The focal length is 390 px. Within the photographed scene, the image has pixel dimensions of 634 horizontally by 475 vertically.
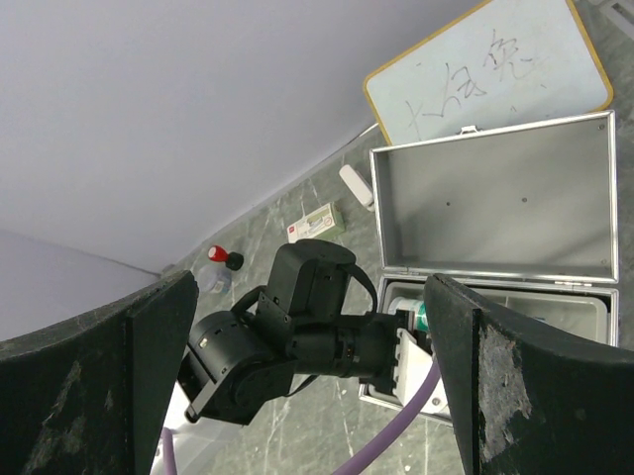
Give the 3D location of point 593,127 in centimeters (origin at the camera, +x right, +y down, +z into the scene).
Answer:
(25.5, -10.2, 36.5)

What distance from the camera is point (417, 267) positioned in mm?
512

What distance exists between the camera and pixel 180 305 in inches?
5.16

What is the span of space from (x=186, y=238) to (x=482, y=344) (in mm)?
983

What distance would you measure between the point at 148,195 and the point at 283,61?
425 millimetres

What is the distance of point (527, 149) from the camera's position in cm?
41.1

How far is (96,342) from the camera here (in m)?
0.082

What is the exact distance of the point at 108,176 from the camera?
2.567 feet

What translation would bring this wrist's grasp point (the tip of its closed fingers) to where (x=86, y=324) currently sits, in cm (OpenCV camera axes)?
(-5.2, 0.4, -6.0)

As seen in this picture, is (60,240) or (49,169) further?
(60,240)

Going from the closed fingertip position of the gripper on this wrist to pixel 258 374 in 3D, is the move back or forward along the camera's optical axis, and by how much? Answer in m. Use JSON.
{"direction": "forward", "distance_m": 0.152}

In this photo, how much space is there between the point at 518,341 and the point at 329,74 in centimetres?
68.3

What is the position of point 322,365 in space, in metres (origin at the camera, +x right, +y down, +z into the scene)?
(-0.002, 0.118, 0.351)

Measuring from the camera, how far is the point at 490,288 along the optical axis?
0.440 metres

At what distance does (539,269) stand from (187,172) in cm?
67.4

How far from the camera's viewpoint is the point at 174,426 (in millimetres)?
292

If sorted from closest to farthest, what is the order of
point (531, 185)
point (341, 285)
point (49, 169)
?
1. point (341, 285)
2. point (531, 185)
3. point (49, 169)

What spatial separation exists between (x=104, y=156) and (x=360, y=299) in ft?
1.816

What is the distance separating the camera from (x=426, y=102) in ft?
1.996

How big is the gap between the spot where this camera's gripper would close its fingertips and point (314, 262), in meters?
0.172

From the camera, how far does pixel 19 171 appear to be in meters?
0.731

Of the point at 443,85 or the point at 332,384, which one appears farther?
the point at 332,384

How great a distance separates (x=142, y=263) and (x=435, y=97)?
0.854 m

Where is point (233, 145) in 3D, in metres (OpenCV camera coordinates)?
(-0.184, -0.179, 0.784)

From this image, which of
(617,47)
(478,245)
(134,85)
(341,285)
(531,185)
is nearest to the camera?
(341,285)

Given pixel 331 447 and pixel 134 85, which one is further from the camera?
pixel 134 85

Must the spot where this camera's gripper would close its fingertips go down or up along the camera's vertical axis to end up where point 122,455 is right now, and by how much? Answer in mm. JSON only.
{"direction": "down", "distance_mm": 37}
